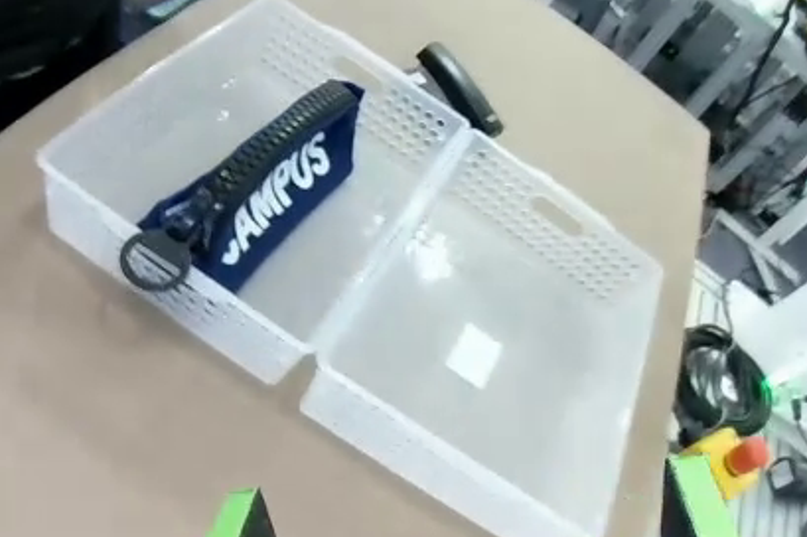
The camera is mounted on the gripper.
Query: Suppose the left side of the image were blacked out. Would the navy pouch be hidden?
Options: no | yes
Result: yes
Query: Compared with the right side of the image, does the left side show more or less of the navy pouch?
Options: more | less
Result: more
